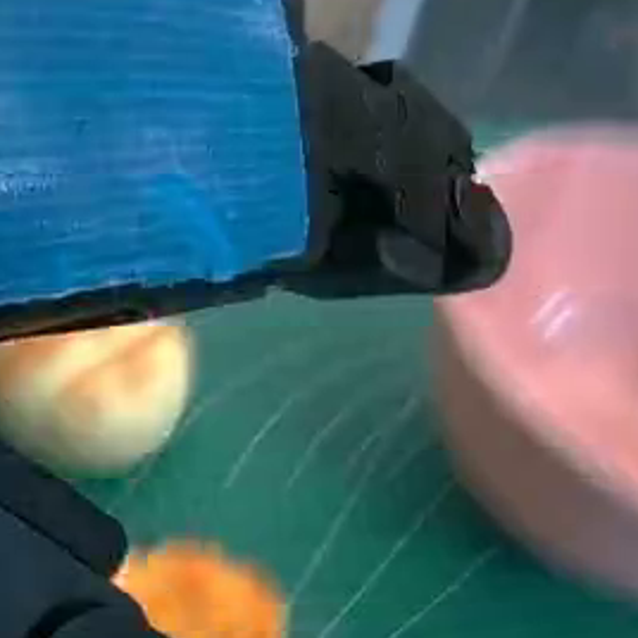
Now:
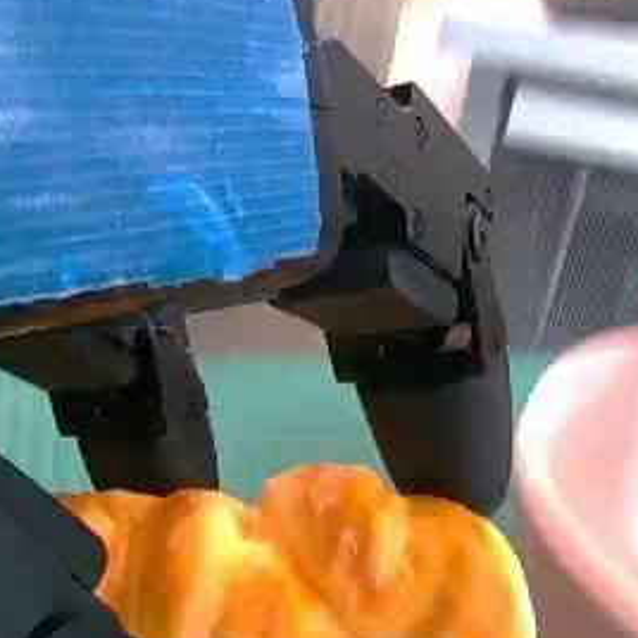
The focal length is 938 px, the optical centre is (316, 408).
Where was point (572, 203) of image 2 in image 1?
out of view
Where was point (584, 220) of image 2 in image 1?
out of view
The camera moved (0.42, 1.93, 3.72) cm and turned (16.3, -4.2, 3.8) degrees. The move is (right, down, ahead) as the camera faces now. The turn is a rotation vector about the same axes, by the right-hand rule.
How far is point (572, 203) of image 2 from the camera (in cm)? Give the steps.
In image 1: out of view, so can't triangulate
Depth by eye ≈ 140.6 cm
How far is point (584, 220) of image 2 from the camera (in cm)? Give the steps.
In image 1: out of view, so can't triangulate
Depth by eye ≈ 142.6 cm
